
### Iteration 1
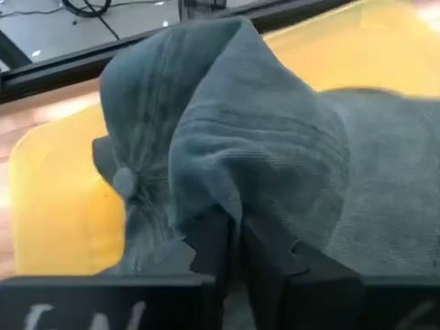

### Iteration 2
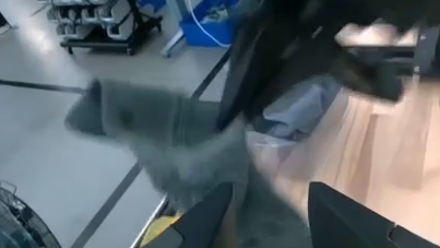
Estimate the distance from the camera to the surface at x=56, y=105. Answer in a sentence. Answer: The range from the camera to the surface at x=56, y=105 is 2953 millimetres.
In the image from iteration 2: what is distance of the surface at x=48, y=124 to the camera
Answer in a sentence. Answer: The distance between the lens and the surface at x=48, y=124 is 2757 millimetres.
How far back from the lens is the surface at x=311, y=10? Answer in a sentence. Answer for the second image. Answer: The picture puts the surface at x=311, y=10 at a depth of 201 millimetres.
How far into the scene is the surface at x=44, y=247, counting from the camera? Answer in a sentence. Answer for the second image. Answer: The surface at x=44, y=247 appears at a camera distance of 1285 millimetres.
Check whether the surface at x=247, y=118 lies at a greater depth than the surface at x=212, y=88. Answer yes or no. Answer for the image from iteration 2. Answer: No
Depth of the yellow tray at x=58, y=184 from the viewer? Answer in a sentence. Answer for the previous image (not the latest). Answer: Seen from the camera, the yellow tray at x=58, y=184 lies at a depth of 220 millimetres.
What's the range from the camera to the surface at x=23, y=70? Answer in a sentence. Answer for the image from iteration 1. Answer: The surface at x=23, y=70 sits 275 millimetres from the camera.
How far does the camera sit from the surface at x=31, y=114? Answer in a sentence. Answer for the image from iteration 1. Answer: The depth of the surface at x=31, y=114 is 270 millimetres.
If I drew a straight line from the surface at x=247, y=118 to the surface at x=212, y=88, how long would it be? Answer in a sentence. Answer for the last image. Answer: Going straight from the surface at x=247, y=118 to the surface at x=212, y=88 covers 2309 millimetres.
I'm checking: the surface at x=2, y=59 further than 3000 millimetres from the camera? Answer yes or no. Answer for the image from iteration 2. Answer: Yes
